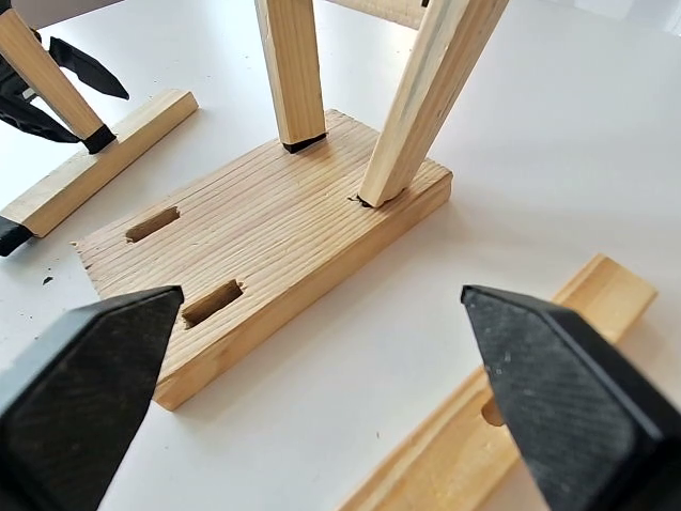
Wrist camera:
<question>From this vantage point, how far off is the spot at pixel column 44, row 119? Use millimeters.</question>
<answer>270 mm</answer>
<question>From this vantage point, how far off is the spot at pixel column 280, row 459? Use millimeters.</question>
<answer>150 mm</answer>
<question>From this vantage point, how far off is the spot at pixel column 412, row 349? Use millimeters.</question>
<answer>179 mm</answer>
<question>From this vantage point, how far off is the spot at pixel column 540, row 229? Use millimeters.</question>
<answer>227 mm</answer>
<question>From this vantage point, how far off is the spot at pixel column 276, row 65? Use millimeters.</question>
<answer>224 mm</answer>
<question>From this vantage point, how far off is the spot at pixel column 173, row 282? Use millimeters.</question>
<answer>189 mm</answer>
